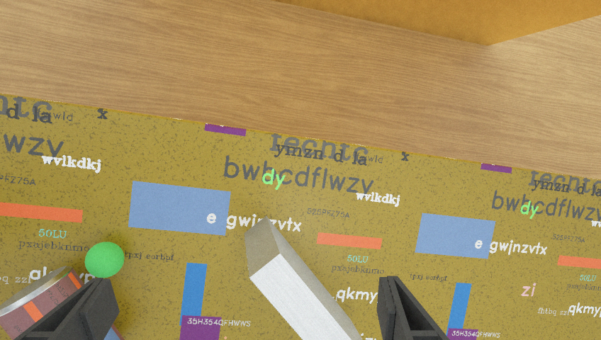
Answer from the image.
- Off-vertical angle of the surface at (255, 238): 0 degrees
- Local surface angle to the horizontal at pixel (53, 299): 43 degrees
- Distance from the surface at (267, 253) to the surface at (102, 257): 0.179m
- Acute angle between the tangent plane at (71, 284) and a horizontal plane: 77 degrees
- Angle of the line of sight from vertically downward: 13 degrees
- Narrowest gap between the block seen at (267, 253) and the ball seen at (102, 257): 0.130m
